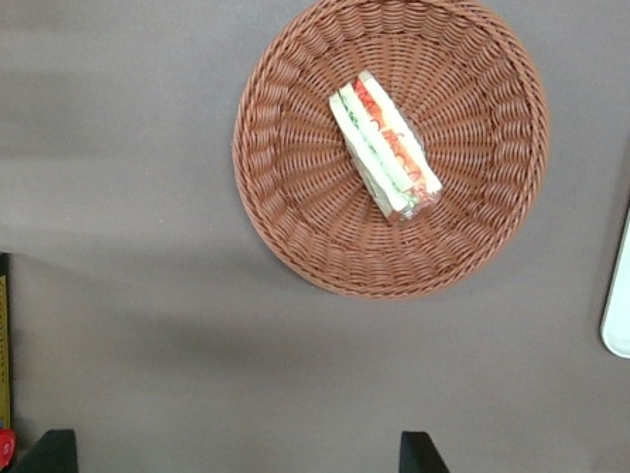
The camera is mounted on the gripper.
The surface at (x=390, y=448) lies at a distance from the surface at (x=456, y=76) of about 16.5 inches.
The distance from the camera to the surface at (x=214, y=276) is 23.6 inches.
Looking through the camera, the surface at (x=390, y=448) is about 25.3 inches away.
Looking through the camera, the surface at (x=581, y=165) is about 23.1 inches away.
